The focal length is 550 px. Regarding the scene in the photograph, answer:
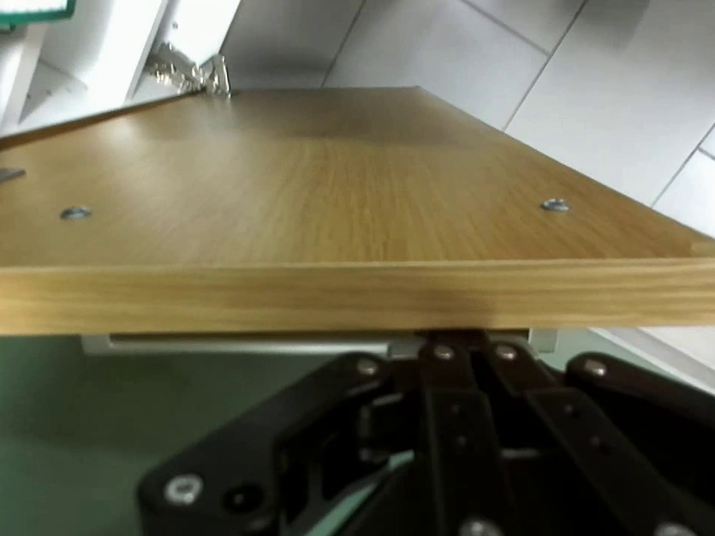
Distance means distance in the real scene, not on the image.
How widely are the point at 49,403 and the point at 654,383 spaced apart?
22.9 cm

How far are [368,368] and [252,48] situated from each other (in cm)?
76.0

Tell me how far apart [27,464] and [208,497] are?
166mm

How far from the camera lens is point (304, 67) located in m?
0.792

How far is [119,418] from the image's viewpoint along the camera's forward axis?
244 mm

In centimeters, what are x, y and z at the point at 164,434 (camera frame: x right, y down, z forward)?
(-8.9, 7.6, 24.8)

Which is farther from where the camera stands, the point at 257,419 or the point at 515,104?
the point at 515,104

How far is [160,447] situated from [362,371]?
6.44 inches

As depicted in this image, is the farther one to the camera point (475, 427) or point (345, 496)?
point (345, 496)

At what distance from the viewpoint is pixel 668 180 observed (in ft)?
2.754

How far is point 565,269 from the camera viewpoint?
0.140 metres

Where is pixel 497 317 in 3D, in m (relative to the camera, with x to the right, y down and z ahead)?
(0.036, 0.013, 0.143)

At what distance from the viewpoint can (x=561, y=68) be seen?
0.785m

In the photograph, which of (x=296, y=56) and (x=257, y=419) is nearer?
(x=257, y=419)

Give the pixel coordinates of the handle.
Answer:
[247, 348]

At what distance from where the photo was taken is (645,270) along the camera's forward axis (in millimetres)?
140

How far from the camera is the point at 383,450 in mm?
124

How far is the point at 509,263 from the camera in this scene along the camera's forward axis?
14.0 cm
